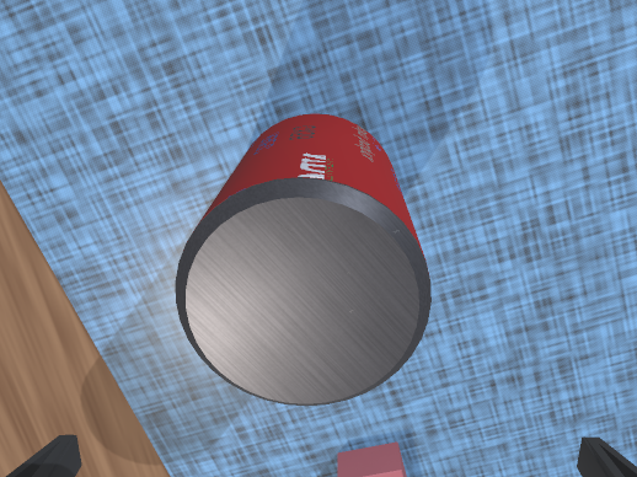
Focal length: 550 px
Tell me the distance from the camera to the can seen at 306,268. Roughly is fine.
15 cm.
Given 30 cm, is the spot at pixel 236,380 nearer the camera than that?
Yes.
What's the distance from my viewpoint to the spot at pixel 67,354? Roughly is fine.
30 cm.
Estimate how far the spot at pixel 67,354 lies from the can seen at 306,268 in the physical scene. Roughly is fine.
21 cm.
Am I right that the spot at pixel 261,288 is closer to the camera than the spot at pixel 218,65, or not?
Yes.
